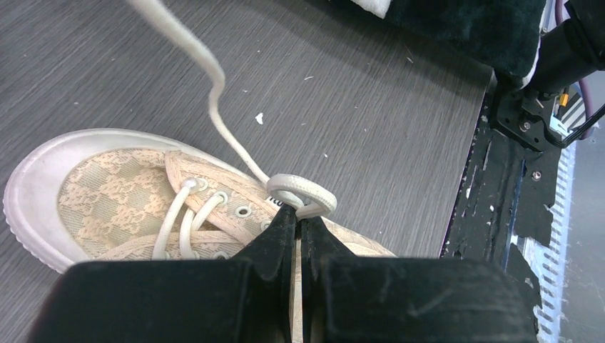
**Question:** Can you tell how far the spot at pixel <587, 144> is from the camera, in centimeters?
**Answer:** Its depth is about 37.0 cm.

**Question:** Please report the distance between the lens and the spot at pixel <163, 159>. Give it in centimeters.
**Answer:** I'd say 17.4 cm.

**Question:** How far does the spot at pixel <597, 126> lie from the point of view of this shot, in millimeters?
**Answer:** I'd say 389 mm.

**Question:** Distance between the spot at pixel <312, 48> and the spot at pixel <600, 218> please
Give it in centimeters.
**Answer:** I'd say 35.9 cm.

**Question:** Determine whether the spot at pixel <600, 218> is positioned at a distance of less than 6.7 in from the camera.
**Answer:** no

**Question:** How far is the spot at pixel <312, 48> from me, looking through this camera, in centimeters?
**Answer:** The depth is 29.5 cm.

